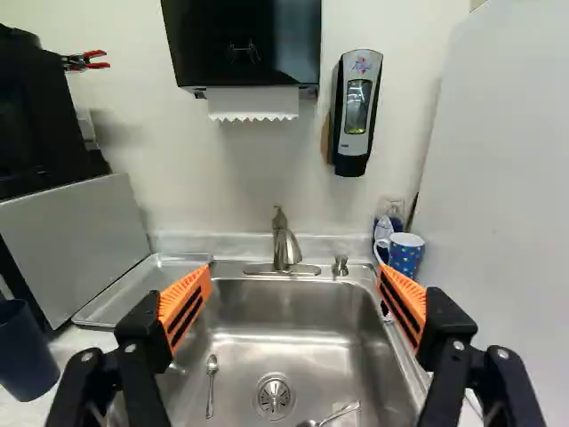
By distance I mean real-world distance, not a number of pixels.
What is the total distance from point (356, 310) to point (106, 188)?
2.591ft

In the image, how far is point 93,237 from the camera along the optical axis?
0.549 metres

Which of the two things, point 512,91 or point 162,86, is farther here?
point 162,86

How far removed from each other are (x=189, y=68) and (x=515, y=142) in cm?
59.0

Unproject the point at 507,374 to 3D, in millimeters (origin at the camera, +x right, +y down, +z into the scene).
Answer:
(94, 66, 89)

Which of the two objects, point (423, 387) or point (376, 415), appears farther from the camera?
point (376, 415)

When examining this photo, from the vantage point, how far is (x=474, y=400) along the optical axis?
0.339 m

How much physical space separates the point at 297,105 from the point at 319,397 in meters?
0.721

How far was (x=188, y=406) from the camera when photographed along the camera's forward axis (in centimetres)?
53.0

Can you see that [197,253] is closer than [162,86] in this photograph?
No

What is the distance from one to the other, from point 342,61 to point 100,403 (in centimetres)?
65.7

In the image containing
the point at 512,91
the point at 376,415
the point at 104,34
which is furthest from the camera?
the point at 104,34

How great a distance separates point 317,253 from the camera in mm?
766

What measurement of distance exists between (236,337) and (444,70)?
96.2 cm

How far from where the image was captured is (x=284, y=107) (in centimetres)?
45.6

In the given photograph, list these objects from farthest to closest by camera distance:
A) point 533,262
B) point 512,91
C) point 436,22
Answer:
point 436,22 → point 512,91 → point 533,262

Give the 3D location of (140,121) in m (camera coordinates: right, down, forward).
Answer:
(-0.475, -0.317, 0.657)

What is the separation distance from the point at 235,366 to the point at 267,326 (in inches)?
5.50

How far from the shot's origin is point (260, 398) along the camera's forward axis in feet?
1.831

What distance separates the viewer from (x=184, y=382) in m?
0.566

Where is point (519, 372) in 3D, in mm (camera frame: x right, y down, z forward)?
(101, 66, 89)

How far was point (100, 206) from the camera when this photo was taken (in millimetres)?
566

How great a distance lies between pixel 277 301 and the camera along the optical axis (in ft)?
2.243
